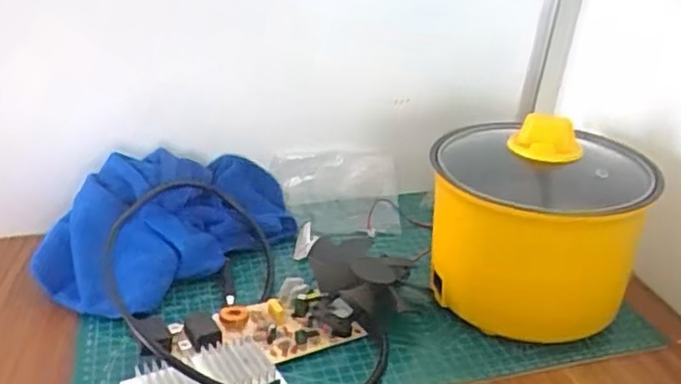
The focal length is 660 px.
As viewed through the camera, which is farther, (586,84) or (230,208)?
(586,84)

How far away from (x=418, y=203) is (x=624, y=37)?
12.58 inches

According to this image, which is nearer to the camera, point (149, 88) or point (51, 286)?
point (51, 286)

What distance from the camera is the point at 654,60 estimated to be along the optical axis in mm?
826

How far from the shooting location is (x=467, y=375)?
49.9cm

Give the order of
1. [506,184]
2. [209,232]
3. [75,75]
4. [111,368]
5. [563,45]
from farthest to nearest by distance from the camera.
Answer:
[75,75], [563,45], [209,232], [506,184], [111,368]

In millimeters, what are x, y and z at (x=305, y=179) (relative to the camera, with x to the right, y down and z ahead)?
(-39, -14, 721)

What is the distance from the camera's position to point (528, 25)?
0.61 meters

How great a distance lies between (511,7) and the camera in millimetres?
552

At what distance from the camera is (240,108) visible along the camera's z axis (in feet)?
3.31

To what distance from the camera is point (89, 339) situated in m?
0.52

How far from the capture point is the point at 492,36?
58.7cm

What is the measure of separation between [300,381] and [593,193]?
0.26 metres

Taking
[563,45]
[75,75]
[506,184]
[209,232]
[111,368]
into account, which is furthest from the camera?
[75,75]

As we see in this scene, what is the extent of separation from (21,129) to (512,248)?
101.0 centimetres

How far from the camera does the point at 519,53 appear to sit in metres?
0.64

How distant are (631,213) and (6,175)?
1181mm

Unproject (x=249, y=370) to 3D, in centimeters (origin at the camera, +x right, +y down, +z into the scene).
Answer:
(-6.3, 12.2, 45.4)

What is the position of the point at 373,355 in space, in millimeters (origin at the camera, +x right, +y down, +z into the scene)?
(25, 125, 507)

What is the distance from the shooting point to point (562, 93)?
754mm

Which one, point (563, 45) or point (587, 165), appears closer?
point (587, 165)

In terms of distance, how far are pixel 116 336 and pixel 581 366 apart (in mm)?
360

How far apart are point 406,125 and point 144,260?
38.6cm
